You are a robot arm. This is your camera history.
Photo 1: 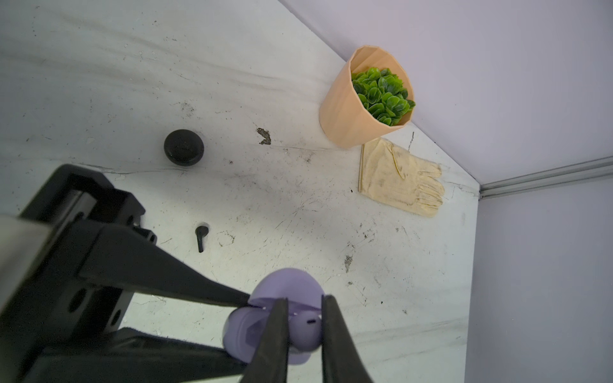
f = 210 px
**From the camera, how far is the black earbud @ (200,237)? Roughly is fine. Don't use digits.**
Twenty-nine centimetres

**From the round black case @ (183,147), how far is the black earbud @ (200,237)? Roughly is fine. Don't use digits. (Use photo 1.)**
Twelve centimetres

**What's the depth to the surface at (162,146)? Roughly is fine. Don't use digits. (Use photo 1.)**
Thirty centimetres

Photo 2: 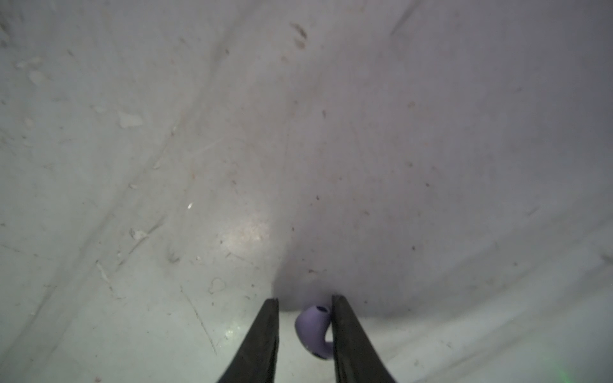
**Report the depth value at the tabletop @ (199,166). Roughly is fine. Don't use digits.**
Eight centimetres

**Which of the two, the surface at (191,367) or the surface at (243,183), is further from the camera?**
The surface at (191,367)

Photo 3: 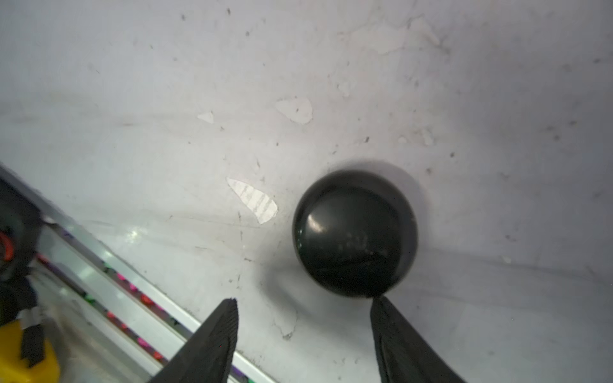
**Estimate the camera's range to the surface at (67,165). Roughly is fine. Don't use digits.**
Thirteen centimetres

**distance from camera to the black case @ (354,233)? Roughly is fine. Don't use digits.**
Eight centimetres

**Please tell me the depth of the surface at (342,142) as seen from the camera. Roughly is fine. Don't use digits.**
Ten centimetres

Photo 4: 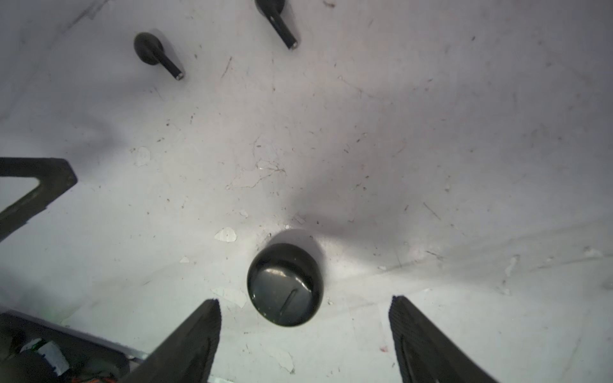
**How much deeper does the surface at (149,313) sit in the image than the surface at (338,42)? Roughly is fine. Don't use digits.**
Eight centimetres

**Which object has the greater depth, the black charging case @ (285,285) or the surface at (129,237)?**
The surface at (129,237)

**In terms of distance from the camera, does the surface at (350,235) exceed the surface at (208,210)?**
No

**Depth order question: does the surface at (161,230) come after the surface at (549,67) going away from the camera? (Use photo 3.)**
Yes

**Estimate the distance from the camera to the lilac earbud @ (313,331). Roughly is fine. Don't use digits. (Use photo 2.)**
Nine centimetres

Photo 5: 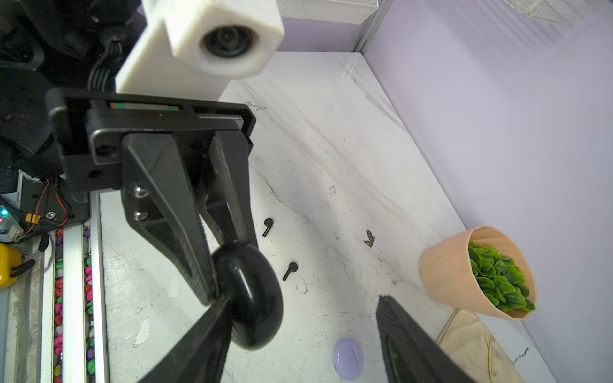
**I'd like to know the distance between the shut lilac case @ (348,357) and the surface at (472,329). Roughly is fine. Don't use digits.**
Twenty-seven centimetres

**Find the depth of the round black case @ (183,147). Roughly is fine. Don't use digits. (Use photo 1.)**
Twenty-nine centimetres

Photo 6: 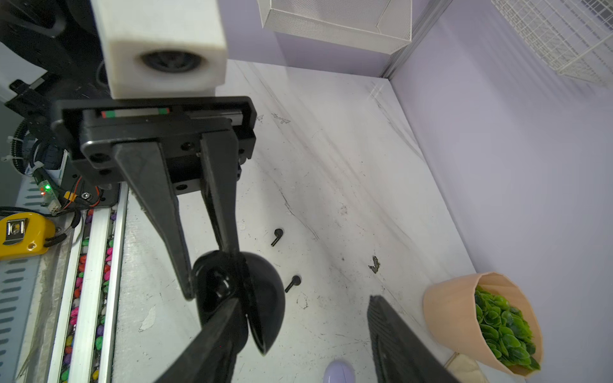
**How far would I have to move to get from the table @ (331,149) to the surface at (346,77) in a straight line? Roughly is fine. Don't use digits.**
Twenty-eight centimetres

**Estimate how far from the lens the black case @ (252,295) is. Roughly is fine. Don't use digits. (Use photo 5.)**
Nine centimetres

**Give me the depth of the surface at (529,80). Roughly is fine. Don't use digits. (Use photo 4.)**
Ten centimetres

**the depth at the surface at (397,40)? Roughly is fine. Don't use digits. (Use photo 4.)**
Eleven centimetres

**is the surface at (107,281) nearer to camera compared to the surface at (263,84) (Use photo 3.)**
No

